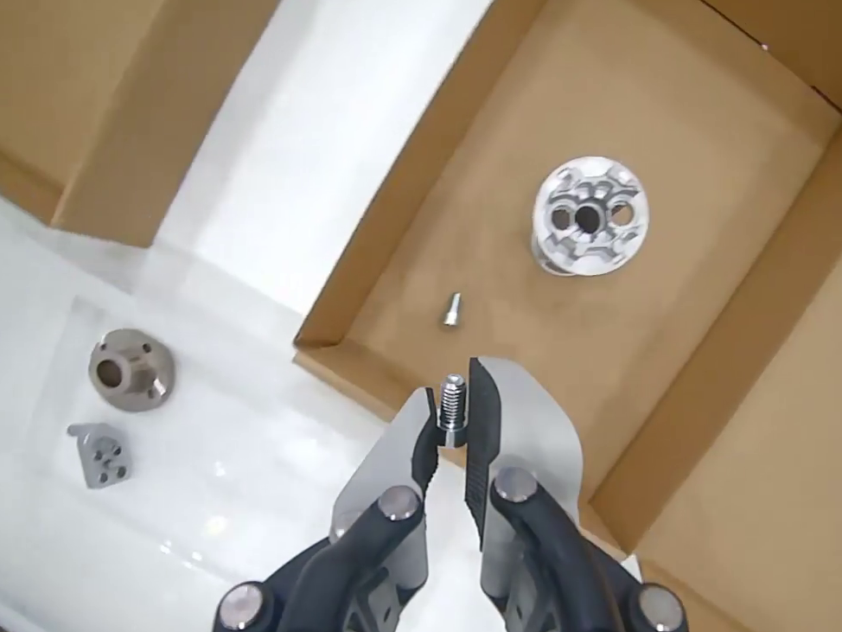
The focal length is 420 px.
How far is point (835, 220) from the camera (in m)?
0.221
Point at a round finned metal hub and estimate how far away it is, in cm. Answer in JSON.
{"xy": [591, 217], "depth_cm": 21.3}
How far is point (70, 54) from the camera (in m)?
0.251
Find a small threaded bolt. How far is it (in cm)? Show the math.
Position in the image: (450, 411)
Opposite edges: (450, 449), (454, 374)
Size in the image = sqrt((454 - 450)**2 + (449 - 374)**2) = 75 px
Actual size ~ 2.2 cm
Distance from the camera = focal length * actual size / size in the image = 420 * 2.2 / 75 = 12.3 cm
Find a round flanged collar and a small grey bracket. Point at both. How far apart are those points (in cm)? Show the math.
Round flanged collar: at (129, 368), depth ~ 26.1 cm
Small grey bracket: at (104, 454), depth ~ 27.5 cm
Gap in the image plane ~ 6.6 cm
Depth gap = 27.5 - 26.1 = 1.4 cm
Distance = sqrt(gap in the image plane**2 + depth gap**2) = sqrt(6.6**2 + 1.4**2) = 6.7 cm
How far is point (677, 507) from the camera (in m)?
0.218
